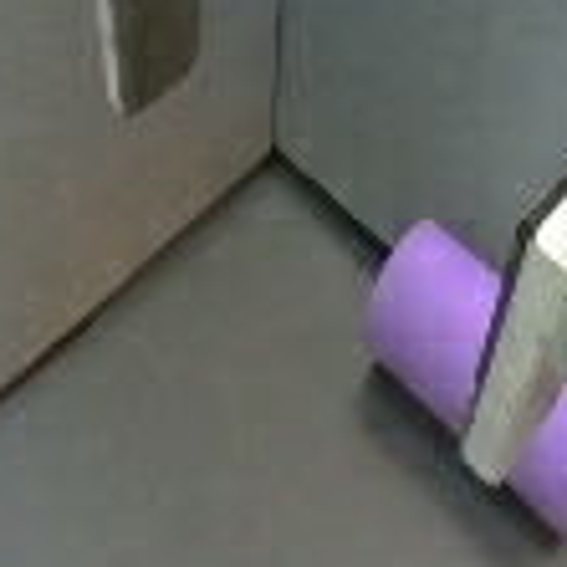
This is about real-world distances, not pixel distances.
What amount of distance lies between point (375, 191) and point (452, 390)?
101mm

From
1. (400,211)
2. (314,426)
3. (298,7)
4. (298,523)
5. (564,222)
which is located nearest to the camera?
(564,222)

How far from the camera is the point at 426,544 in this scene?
0.312m

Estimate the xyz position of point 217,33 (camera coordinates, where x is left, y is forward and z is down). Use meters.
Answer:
(0.032, 0.397, -0.090)

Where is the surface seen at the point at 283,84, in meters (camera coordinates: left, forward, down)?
(0.000, 0.415, -0.075)

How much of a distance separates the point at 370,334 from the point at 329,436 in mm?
37

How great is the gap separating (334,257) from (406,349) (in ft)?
0.255

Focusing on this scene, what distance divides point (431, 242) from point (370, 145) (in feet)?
0.250

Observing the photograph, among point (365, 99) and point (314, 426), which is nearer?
point (314, 426)

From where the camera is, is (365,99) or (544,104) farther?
(365,99)

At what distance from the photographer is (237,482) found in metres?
0.324

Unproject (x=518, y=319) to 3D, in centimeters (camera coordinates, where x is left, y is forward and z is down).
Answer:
(-3.5, 11.9, 0.4)

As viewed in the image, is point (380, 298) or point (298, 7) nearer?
point (380, 298)

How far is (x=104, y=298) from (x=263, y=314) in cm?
7.4

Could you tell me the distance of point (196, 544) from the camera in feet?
1.014

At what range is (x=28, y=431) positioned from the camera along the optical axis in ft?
1.095

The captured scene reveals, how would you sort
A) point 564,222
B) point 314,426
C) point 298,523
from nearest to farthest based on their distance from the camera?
point 564,222, point 298,523, point 314,426

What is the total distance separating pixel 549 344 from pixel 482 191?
0.828ft

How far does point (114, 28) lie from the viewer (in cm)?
16.4

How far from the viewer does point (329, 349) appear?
360 millimetres

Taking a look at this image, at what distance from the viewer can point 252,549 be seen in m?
0.309

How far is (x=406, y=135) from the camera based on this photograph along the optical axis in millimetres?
381

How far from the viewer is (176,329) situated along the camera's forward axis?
364mm
